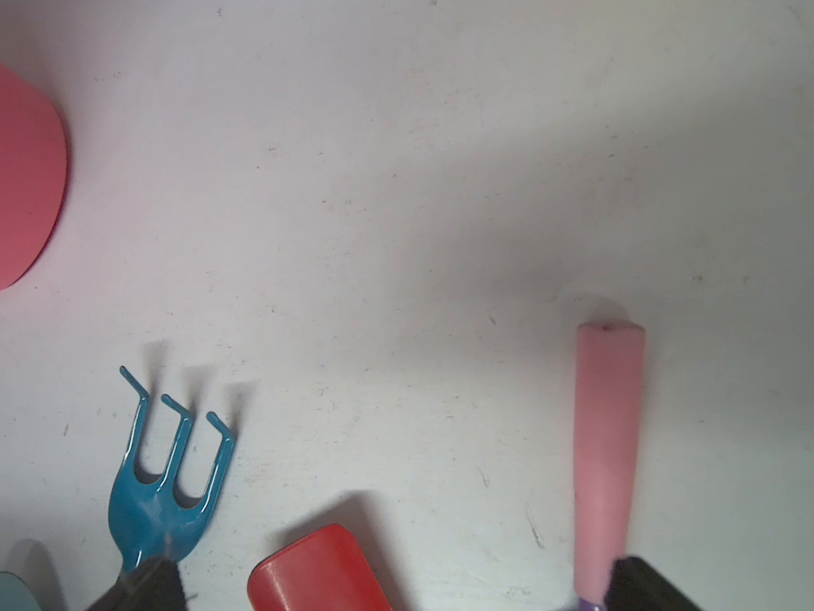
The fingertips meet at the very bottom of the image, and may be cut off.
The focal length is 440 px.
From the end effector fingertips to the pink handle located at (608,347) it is 12.1cm.
